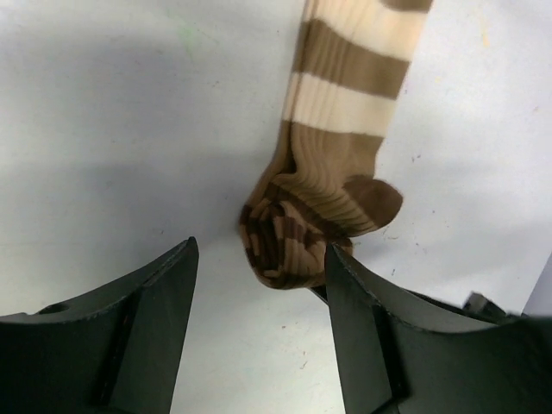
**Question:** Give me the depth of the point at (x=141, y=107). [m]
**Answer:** 0.133 meters

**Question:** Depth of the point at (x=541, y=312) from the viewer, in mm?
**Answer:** 619 millimeters

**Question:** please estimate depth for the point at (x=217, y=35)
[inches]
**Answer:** 5.4 inches

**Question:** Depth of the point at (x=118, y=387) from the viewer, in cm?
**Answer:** 7.6 centimeters

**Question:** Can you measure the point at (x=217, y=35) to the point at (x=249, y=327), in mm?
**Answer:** 167 millimeters

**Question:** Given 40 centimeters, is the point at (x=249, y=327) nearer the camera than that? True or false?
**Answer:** true

